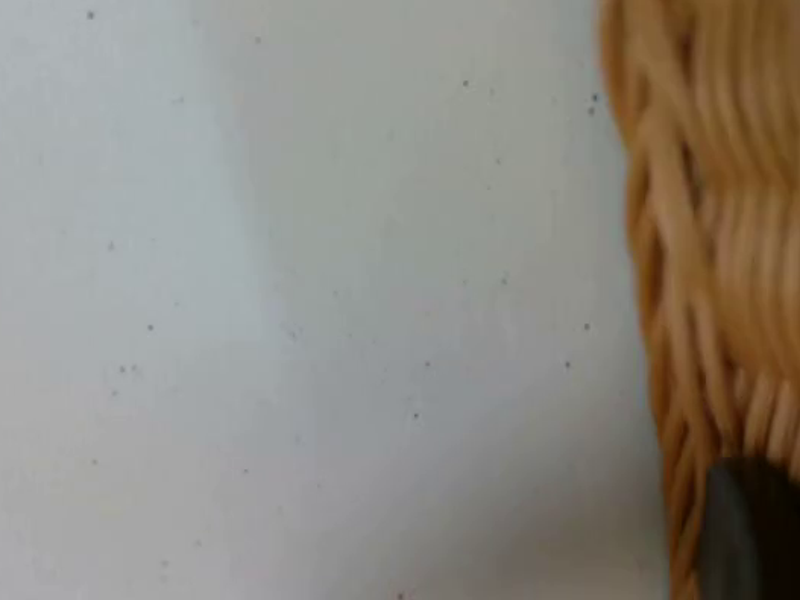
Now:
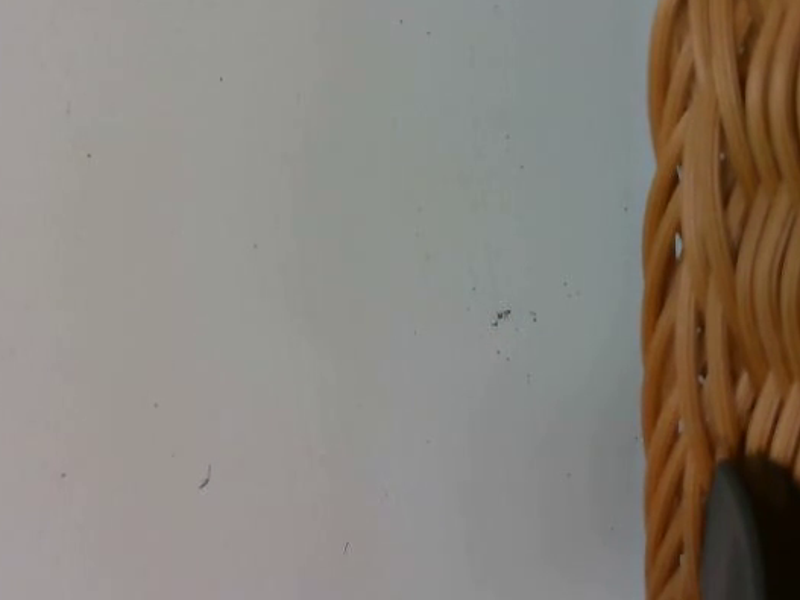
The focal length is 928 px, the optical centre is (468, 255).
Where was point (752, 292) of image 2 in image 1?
moved
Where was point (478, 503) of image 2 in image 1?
out of view
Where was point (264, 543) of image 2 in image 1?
out of view
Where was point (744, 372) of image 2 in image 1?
moved
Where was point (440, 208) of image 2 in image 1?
out of view
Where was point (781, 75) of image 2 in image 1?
moved
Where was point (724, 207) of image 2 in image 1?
moved
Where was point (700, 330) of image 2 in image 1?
moved
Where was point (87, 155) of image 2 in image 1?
out of view
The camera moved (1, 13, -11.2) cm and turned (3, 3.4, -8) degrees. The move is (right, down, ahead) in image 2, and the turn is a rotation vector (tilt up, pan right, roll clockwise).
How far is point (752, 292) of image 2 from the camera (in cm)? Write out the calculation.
Match in image 1: it moved, so can't triangulate
Depth ≈ 11.9 cm
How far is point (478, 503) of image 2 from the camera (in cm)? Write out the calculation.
Match in image 1: out of view, so can't triangulate
Depth ≈ 28.7 cm
